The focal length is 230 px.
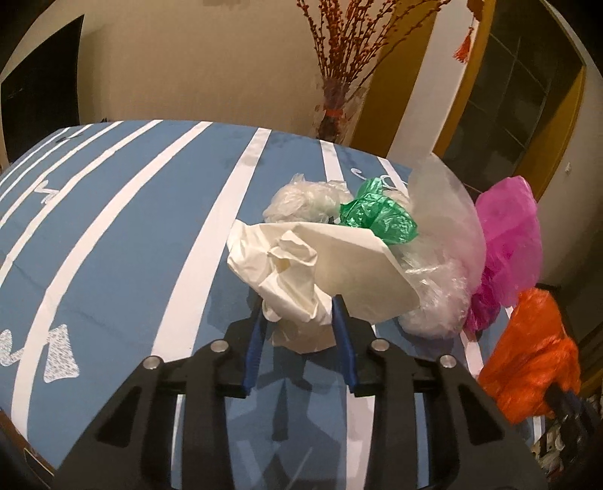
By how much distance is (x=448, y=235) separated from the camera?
0.143 meters

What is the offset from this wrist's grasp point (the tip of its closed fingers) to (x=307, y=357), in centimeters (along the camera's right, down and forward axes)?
(0.6, 4.1, 1.4)

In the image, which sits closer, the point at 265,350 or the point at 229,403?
the point at 229,403

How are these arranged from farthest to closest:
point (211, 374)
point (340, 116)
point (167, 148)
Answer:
point (340, 116)
point (167, 148)
point (211, 374)

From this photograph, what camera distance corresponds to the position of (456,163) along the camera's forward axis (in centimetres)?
113.1

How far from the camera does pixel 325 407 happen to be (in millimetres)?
121

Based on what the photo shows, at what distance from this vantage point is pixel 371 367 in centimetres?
6.8

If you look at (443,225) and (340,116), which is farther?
(340,116)

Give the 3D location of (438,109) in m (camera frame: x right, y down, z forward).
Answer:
(0.558, -0.551, 0.688)

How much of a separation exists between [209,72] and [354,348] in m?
0.960

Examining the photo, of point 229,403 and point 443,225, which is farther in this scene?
point 443,225

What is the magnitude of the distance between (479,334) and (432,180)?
183mm

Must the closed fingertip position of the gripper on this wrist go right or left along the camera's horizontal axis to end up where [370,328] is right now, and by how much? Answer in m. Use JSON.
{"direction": "right", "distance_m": 0.029}

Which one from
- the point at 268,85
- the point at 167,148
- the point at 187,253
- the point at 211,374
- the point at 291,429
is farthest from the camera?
the point at 268,85

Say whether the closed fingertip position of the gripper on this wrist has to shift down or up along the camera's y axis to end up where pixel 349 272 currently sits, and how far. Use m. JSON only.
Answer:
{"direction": "up", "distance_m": 0.021}

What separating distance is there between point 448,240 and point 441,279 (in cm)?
2.9

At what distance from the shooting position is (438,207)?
14.2cm

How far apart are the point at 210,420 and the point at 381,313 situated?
0.358ft

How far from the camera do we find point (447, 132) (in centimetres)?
74.1

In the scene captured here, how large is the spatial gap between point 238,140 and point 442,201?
1.133 ft

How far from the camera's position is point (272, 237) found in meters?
0.129

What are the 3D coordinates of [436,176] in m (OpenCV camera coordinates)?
(0.092, -0.047, 0.131)

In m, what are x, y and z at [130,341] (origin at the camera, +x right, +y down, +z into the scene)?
(-0.116, 0.065, 0.117)

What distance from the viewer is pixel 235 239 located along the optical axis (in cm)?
12.9

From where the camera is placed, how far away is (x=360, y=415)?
119 mm

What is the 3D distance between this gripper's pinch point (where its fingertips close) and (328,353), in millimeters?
49

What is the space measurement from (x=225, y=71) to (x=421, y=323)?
93.4 cm
